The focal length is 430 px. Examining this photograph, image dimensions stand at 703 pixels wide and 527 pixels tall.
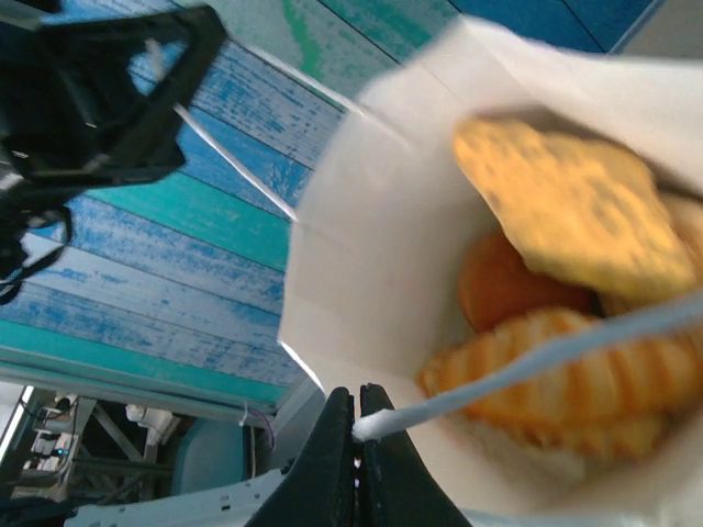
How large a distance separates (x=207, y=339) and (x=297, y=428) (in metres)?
0.220

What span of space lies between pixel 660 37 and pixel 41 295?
0.805 metres

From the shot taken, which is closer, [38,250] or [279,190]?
[38,250]

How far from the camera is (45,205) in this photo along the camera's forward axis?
220mm

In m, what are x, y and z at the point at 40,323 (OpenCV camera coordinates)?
(-0.442, 0.088, 0.604)

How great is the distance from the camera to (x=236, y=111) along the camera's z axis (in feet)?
1.598

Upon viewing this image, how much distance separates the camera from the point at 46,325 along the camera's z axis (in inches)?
23.98

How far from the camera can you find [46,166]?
7.27 inches

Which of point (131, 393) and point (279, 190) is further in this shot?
point (131, 393)

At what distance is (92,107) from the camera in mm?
193

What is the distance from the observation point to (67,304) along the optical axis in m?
0.595

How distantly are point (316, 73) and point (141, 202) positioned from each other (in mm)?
265

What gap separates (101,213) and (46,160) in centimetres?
38.3

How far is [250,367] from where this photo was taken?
0.755 metres

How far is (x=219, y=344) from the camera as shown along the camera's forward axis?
0.704 meters

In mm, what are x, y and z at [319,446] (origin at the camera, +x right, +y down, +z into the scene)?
(-5, 29, 67)

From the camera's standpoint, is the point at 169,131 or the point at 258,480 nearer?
the point at 169,131
